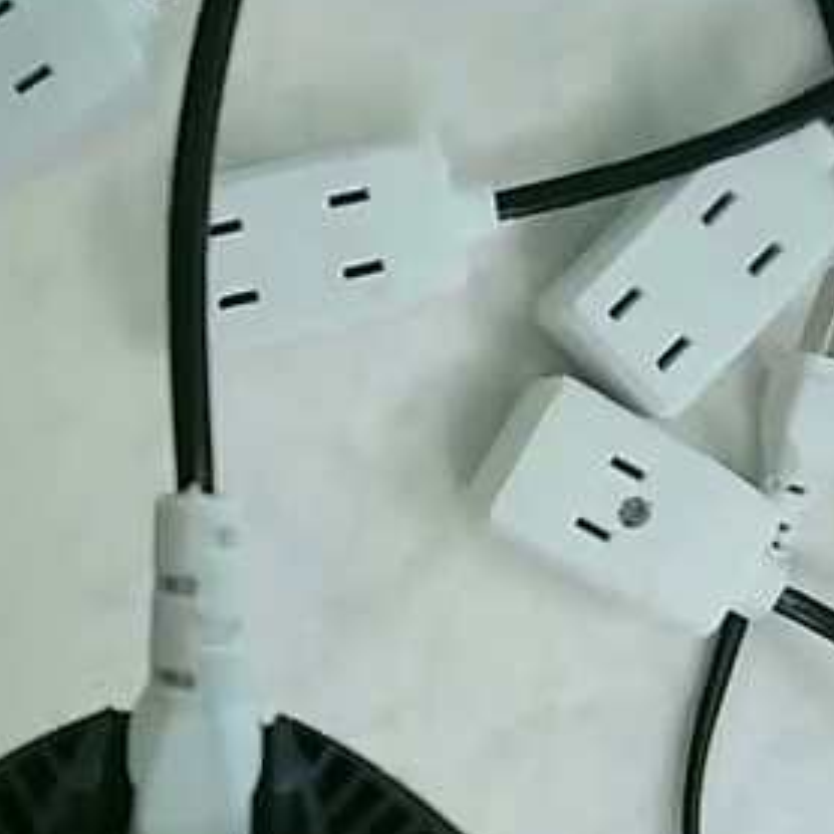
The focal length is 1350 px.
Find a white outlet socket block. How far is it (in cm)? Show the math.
Location: (335, 242)
Edge pixels: (331, 153), (363, 325)
Apparent span = √((363 − 331)² + (325 − 153)²) = 175 px
Physical span ≈ 2.9 cm
Depth = focal length × physical span ÷ apparent span = 1350 × 2.9 ÷ 175 = 22.4 cm
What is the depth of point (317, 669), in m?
0.261
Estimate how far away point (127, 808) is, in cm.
12.7
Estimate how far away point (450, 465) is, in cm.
25.6
